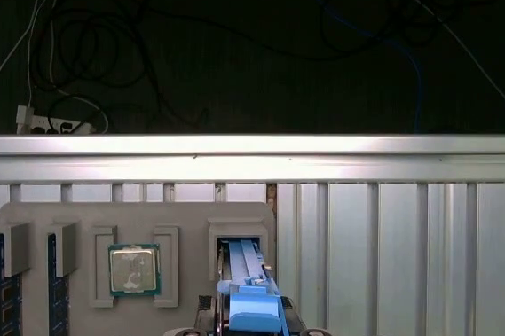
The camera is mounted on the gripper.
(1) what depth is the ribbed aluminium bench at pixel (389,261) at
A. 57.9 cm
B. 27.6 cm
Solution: B
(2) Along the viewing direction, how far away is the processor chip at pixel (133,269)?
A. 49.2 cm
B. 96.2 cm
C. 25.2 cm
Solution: C
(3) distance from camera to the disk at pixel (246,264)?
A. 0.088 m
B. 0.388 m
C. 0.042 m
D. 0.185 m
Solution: D
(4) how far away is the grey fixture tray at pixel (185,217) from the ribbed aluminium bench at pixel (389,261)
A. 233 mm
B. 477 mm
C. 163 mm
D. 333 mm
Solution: C
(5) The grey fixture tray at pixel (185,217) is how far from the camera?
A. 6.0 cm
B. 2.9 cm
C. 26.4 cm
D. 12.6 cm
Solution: C
